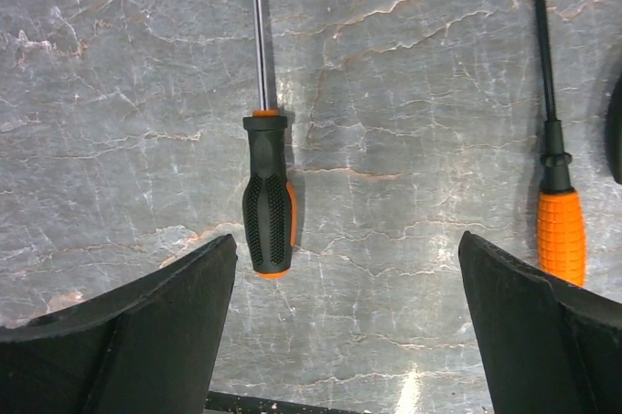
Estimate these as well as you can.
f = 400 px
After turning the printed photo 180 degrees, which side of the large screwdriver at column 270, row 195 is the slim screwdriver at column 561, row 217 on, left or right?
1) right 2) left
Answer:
2) left
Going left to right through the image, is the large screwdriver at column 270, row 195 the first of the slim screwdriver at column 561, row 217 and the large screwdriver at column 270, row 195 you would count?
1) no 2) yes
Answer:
2) yes
